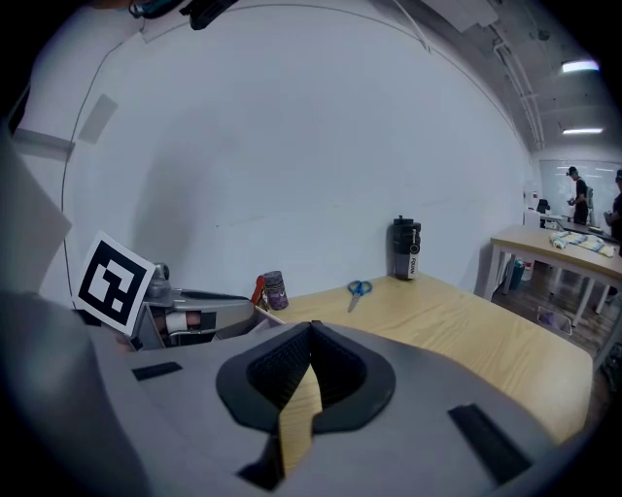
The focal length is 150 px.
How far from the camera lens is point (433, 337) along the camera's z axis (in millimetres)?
195

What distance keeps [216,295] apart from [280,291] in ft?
0.634

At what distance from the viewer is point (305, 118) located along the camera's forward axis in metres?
0.332

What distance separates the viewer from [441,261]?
1.695ft

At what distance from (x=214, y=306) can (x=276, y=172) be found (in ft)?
1.113

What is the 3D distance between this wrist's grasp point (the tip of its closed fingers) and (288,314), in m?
0.269

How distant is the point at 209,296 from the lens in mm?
177

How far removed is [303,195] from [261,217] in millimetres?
124

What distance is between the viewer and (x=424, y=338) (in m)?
0.201

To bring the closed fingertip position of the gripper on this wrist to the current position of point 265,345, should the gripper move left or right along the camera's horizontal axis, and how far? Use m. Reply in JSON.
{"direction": "left", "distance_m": 0.018}

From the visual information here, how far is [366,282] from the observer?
432mm

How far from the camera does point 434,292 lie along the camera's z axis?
1.035ft

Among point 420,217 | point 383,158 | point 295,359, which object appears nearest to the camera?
point 295,359

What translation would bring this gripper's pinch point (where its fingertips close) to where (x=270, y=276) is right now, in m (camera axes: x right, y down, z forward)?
(-0.096, 0.016, 0.253)

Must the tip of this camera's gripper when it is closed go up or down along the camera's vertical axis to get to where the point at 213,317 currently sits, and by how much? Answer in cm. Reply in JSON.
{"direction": "down", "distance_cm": 1.9}

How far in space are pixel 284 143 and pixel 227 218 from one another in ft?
0.820

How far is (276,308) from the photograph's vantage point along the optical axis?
14.39 inches

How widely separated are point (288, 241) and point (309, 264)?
89 mm

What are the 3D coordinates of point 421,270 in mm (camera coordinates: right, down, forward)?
(429, 84, 495)

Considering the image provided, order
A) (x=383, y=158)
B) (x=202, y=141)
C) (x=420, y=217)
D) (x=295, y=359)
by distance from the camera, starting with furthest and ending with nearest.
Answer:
(x=420, y=217), (x=383, y=158), (x=202, y=141), (x=295, y=359)

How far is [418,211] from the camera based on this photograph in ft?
1.473

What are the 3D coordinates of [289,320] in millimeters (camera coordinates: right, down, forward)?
(-53, 169, 323)

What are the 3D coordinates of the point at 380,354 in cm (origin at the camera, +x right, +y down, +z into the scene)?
(3.3, 5.1, 5.8)

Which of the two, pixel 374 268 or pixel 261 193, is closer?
pixel 261 193

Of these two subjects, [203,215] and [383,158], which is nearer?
[203,215]

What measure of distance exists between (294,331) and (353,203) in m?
0.386
